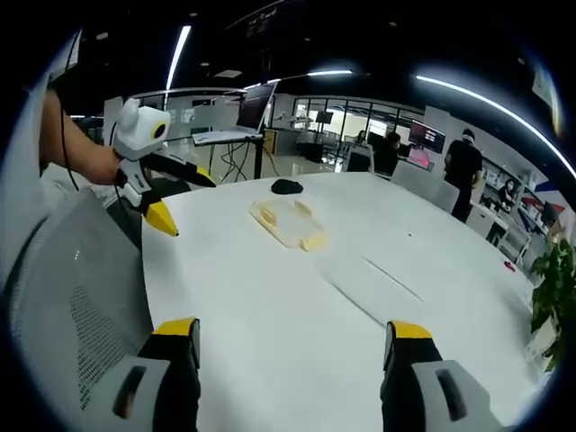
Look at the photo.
distance the stand at (258, 159) to the spot at (224, 200) - 50.4 cm
viewer distance to the stand at (258, 159) - 91.2 cm
farthest of the spot at (442, 211) and the spot at (418, 333) - the spot at (442, 211)
range to the spot at (148, 301) - 20.2 cm
depth order the spot at (399, 271) vs the spot at (234, 294) - farther - the spot at (399, 271)
